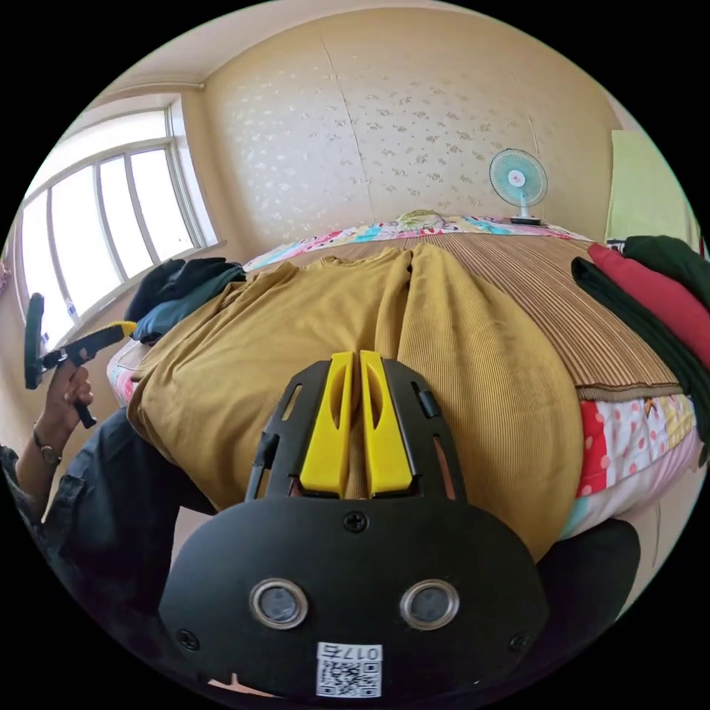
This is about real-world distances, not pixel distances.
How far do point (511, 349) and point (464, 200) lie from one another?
6.101 ft

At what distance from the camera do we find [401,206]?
142.7 centimetres

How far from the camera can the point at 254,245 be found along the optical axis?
6.331ft

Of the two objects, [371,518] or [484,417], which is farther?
[484,417]

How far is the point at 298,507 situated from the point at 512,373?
0.501 ft

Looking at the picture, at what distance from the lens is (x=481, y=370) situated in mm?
133

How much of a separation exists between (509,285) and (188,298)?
0.844m

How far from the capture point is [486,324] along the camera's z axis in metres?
0.159

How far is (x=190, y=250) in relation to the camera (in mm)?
1474

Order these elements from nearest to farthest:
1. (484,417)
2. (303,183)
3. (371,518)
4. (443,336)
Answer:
(371,518) < (484,417) < (443,336) < (303,183)

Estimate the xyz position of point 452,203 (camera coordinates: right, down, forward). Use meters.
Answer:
(0.811, -1.288, 1.279)

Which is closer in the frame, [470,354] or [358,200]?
[470,354]

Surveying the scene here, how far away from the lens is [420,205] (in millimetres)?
1374

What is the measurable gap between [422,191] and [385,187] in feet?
1.000

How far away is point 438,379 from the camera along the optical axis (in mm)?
137

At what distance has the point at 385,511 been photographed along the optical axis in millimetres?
48

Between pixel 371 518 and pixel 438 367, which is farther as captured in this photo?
pixel 438 367

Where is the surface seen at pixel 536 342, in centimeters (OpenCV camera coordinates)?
(15.7, -1.6, 13.6)

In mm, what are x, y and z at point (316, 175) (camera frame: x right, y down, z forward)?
(-319, -1623, 1365)

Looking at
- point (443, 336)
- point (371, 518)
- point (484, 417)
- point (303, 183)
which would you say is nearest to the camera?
point (371, 518)

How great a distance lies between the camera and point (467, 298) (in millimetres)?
189

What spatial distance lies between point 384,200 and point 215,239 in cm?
168.1

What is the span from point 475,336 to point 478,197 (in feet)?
6.165
